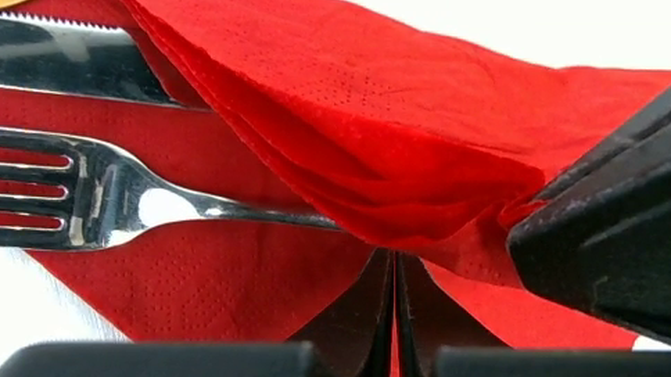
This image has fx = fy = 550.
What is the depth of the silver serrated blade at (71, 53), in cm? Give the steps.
True size ~ 1.7 cm
Endpoints: (67, 93), (75, 22)
Apparent size = sqrt((75 - 67)**2 + (93 - 22)**2) = 71 px
Distance from the camera = focal length * true size / apparent size = 550 * 1.7 / 71 = 13.2 cm
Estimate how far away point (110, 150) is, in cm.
12.9
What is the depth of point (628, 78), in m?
0.185
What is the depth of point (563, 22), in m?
0.182
